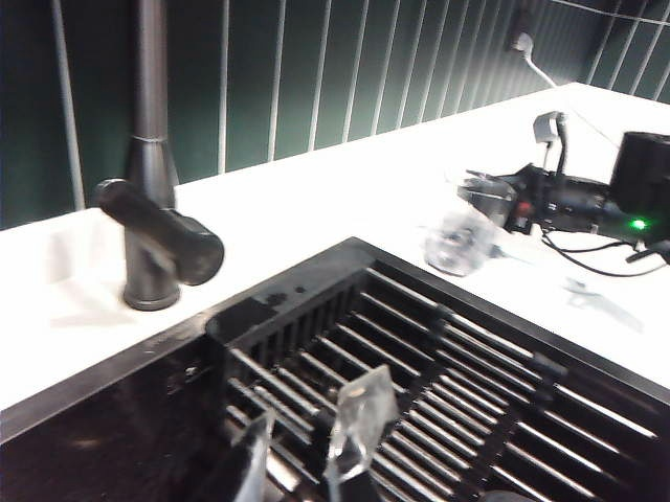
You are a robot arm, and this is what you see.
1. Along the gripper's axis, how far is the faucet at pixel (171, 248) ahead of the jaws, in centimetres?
21.1 centimeters
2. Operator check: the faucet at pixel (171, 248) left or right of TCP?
left
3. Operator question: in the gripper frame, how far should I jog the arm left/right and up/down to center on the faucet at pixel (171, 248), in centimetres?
left by 10.7 centimeters, then down by 7.1 centimeters
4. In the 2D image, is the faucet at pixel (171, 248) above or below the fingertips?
above
